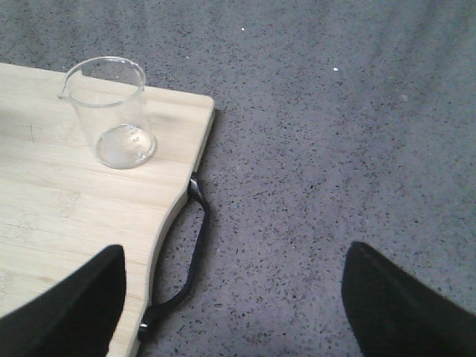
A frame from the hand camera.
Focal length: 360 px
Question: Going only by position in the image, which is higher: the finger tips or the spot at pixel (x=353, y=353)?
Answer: The finger tips.

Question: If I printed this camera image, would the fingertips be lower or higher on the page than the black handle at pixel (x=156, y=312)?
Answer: Higher.

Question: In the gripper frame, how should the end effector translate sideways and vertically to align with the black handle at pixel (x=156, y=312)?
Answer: Left: 4.6 centimeters; down: 7.2 centimeters.

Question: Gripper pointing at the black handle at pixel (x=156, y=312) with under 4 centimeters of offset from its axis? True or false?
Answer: False.

